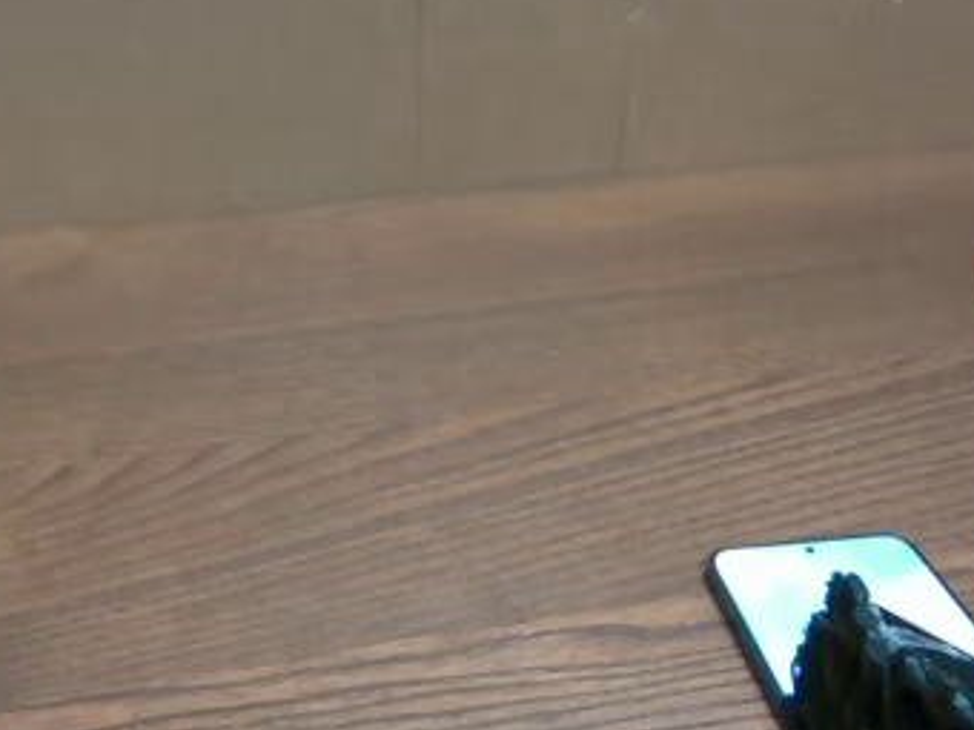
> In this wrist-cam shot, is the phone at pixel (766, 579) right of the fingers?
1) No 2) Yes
2)
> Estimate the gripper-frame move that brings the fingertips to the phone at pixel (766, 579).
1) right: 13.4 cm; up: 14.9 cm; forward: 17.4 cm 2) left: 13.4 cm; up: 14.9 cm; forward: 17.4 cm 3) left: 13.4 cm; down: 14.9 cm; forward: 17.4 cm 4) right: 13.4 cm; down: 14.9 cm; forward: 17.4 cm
4)
